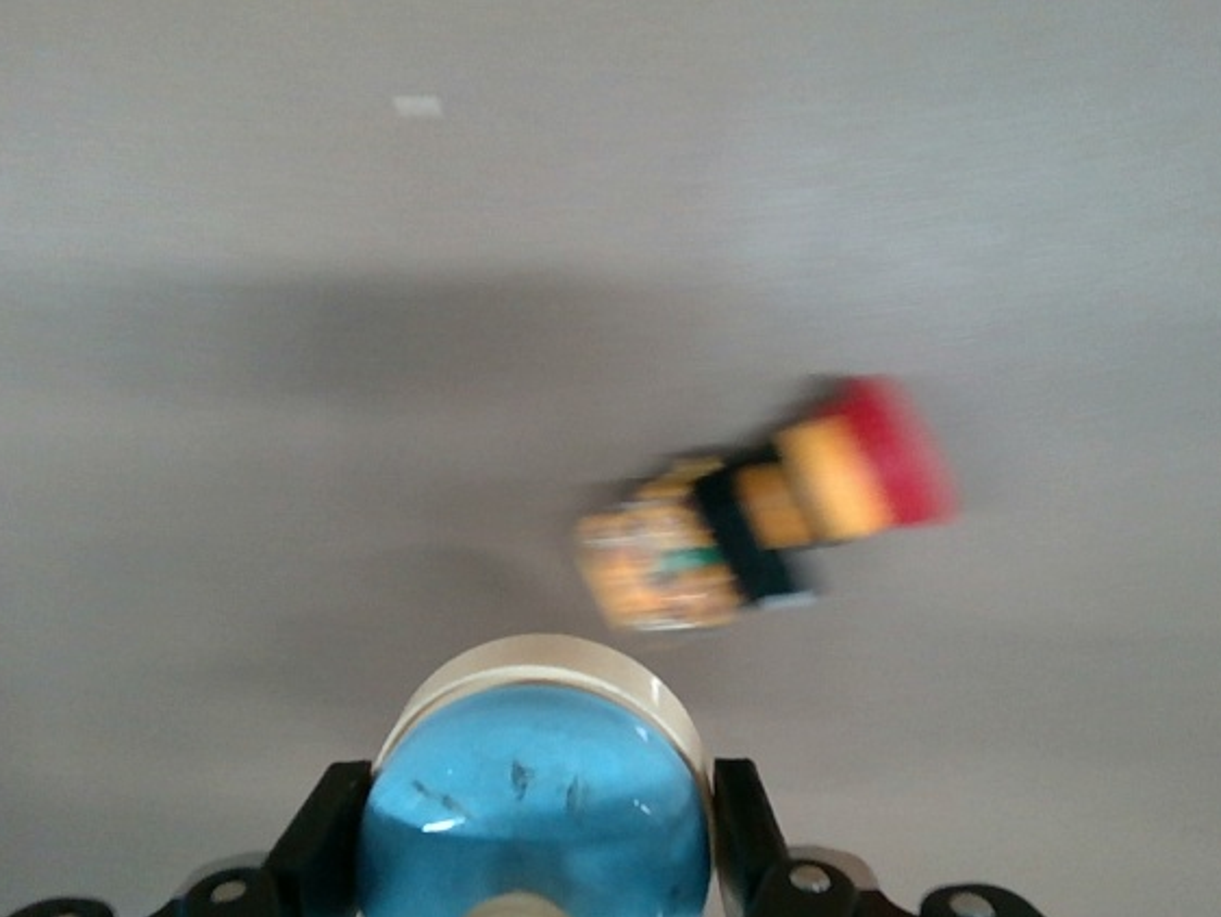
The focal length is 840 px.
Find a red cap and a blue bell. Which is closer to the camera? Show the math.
Red cap: at (900, 453), depth ≈ 18.4 cm
Blue bell: at (535, 822), depth ≈ 12.4 cm
Depths: 12.4 < 18.4
Closer: blue bell
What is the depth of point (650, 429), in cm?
21.8
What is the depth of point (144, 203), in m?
0.214
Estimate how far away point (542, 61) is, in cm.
19.9
